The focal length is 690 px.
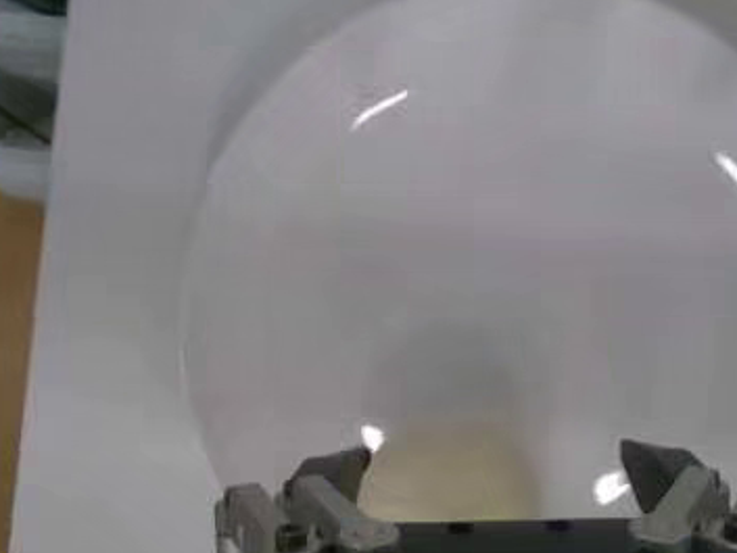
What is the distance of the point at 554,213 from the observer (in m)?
0.326

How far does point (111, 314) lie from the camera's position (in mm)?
364

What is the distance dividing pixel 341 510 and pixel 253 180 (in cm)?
20.1

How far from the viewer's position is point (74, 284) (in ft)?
1.209

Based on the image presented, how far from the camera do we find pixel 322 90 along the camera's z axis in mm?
330

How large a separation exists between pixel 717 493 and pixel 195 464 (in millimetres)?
257

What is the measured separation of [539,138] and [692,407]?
0.491 ft

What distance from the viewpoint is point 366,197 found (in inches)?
13.36

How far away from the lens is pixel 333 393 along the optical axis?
337mm

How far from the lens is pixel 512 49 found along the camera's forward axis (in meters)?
0.322

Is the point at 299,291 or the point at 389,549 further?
the point at 299,291

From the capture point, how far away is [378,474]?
0.328 m

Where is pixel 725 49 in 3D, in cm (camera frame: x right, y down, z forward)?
(16.2, -10.4, 29.6)

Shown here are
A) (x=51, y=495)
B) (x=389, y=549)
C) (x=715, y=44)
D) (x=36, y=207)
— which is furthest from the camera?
(x=36, y=207)

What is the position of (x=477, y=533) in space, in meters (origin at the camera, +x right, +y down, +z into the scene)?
(0.026, 0.061, 0.159)

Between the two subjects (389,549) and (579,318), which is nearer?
(389,549)

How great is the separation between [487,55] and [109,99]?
0.625 ft

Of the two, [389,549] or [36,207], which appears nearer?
[389,549]

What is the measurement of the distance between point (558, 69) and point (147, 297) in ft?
0.753

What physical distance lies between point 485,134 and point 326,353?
0.428 feet

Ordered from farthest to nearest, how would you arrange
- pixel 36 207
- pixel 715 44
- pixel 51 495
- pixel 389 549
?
1. pixel 36 207
2. pixel 51 495
3. pixel 715 44
4. pixel 389 549

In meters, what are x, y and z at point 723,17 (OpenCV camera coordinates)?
(0.175, -0.129, 0.323)

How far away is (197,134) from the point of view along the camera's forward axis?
36.4 centimetres
